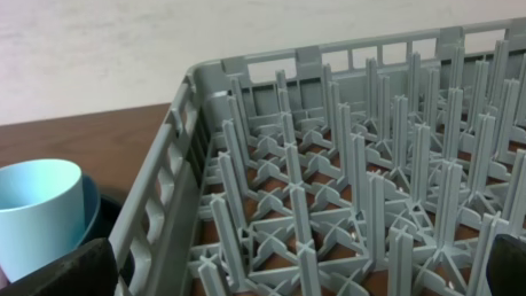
Input: From the camera's view, which side of the light blue cup, right or left, is farther from the gripper?
Output: left
Input: Would a gripper entering from the left border of the photo reach the light blue cup sooner than one entering from the right border?
Output: yes
